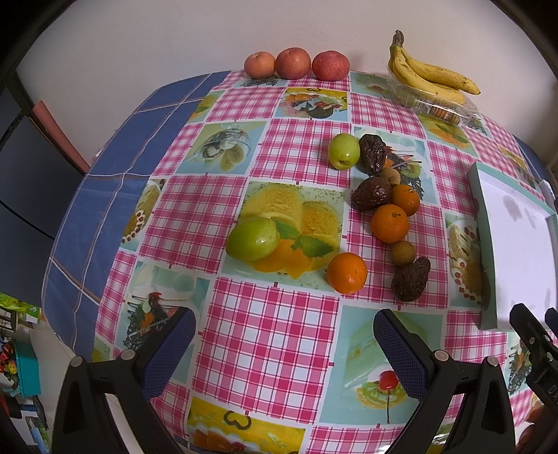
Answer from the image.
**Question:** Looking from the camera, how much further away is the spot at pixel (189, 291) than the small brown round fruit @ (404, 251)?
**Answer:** 3 centimeters

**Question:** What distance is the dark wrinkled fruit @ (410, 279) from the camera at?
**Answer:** 16 centimeters

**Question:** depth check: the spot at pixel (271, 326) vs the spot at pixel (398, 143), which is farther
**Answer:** the spot at pixel (398, 143)

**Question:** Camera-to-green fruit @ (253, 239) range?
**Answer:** 18 centimeters

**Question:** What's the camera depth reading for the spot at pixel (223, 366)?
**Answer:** 17 centimeters

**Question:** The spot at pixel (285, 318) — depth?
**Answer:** 19 centimeters

